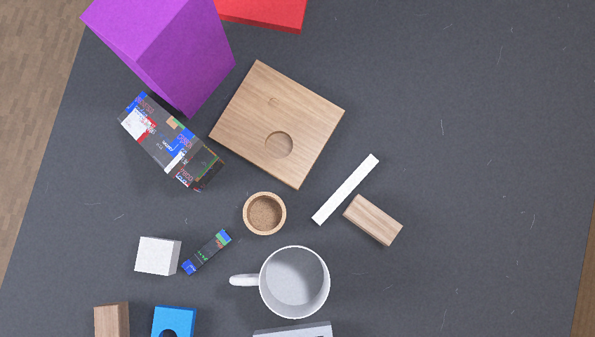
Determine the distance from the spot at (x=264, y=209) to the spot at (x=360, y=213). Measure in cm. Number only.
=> 12.6
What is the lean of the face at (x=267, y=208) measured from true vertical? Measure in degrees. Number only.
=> 90
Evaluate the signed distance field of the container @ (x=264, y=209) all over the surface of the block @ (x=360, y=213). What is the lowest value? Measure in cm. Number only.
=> 7.3
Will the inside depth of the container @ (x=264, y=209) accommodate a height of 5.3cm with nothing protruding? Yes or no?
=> No.
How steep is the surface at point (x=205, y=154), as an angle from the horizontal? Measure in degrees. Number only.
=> 0
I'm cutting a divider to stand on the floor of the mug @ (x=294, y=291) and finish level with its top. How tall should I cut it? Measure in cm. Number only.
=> 9.3
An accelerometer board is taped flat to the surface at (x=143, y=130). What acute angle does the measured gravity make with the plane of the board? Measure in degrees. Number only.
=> 49
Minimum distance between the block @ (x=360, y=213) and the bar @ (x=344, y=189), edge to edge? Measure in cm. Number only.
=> 0.8
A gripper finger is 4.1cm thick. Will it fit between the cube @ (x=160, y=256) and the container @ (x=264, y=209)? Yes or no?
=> Yes.
